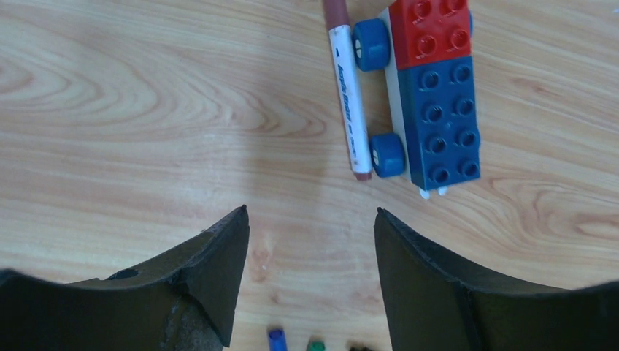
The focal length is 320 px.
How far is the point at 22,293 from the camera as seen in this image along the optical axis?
3.6cm

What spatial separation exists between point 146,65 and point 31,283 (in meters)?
0.174

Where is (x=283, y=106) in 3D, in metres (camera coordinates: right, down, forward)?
(-0.019, -0.044, 0.194)

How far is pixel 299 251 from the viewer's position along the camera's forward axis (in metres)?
0.219

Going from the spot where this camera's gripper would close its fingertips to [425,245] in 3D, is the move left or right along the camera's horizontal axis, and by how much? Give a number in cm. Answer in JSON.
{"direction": "right", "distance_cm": 3.7}

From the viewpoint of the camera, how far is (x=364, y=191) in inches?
8.40

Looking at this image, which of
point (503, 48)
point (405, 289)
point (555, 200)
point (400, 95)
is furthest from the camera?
point (555, 200)

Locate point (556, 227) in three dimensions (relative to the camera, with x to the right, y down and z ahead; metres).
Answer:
(0.184, 0.037, 0.237)

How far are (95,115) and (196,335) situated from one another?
0.161 metres

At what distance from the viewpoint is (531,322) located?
0.159ft

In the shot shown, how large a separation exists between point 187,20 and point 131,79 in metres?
0.047

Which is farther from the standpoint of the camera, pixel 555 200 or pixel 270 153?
pixel 555 200

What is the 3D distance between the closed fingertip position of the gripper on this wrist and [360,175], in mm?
62

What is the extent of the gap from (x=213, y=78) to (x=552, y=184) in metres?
0.246

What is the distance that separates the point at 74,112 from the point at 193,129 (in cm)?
6.8

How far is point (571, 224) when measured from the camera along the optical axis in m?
0.238

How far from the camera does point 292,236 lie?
215mm

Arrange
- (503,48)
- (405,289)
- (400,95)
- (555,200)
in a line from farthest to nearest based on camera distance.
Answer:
(555,200) → (503,48) → (400,95) → (405,289)

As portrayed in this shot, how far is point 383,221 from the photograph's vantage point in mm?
132

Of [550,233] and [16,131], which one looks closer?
[16,131]

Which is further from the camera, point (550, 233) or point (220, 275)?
point (550, 233)

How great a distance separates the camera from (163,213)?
7.95 inches

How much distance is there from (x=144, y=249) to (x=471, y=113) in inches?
8.33

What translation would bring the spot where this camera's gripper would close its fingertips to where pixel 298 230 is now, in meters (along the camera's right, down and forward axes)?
(-0.010, 0.018, 0.066)

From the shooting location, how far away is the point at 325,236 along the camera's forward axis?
218 mm

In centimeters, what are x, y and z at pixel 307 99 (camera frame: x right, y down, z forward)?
(-0.5, -4.8, 19.5)

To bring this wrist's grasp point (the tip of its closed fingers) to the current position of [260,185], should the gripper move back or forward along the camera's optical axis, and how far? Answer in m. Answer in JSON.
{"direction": "forward", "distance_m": 0.055}
